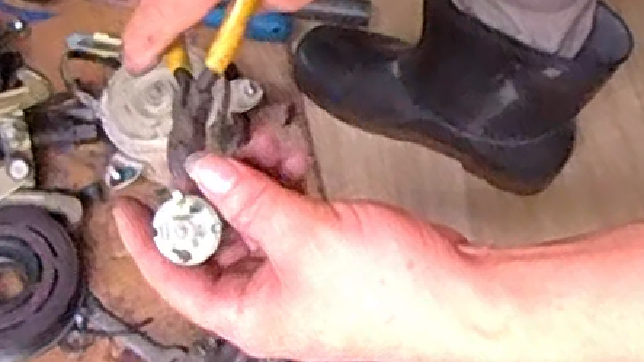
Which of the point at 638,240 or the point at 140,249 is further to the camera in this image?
the point at 140,249

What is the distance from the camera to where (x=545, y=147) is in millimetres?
651

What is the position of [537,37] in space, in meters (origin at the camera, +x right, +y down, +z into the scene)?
(0.141, -0.095, 0.559)

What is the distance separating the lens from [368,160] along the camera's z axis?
2.321 ft

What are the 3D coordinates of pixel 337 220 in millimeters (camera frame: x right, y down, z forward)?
(6, 14, 304)

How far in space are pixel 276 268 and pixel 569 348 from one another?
10.5cm

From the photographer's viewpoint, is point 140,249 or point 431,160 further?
point 431,160

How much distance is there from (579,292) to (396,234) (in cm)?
6.5

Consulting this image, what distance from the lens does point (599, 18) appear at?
591 mm

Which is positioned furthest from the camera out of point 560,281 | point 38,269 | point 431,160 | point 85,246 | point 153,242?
point 431,160

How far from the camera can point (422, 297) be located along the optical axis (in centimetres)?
29.5

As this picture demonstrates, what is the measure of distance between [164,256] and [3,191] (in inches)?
13.80

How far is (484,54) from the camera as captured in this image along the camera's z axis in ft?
2.046

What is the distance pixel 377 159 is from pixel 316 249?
16.30 inches

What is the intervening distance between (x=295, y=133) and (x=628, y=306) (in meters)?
0.459

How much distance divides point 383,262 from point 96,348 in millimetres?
352

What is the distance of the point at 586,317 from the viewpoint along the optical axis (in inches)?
11.31

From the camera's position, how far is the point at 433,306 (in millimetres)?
294

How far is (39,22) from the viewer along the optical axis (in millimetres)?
786

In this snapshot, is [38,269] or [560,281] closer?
[560,281]

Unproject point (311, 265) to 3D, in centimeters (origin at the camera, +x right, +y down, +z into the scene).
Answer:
(-0.4, 3.0, 29.9)

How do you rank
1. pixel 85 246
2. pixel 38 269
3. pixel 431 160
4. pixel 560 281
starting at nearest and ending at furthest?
pixel 560 281
pixel 38 269
pixel 85 246
pixel 431 160

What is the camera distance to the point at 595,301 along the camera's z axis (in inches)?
11.26
